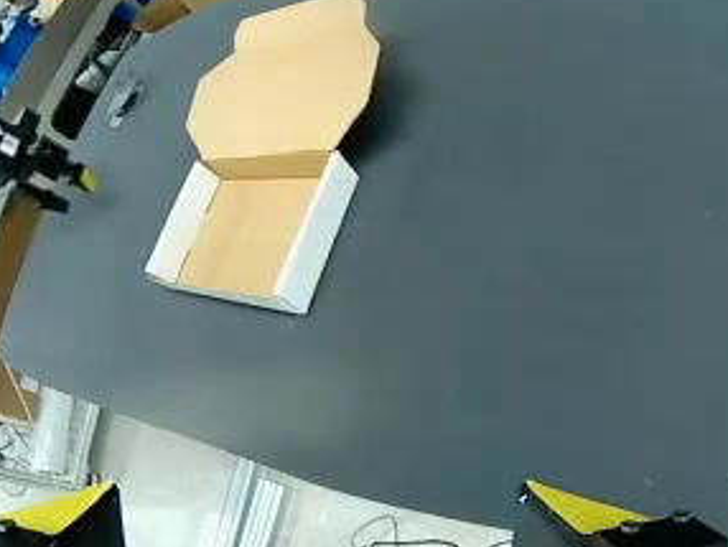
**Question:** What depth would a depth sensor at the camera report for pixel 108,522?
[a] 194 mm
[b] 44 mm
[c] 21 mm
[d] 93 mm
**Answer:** [d] 93 mm

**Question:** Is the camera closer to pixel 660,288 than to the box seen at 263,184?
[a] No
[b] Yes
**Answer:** [b] Yes

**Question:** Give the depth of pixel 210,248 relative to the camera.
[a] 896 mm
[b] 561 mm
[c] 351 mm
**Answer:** [b] 561 mm

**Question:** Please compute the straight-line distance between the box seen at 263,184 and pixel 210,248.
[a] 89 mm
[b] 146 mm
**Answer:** [a] 89 mm

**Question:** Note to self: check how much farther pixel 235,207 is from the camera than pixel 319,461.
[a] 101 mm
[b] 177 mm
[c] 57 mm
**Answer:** [b] 177 mm

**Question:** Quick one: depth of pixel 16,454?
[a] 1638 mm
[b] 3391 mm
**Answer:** [a] 1638 mm

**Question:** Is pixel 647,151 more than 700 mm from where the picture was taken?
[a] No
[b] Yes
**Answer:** [a] No

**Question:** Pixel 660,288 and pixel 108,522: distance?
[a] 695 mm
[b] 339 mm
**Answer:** [b] 339 mm

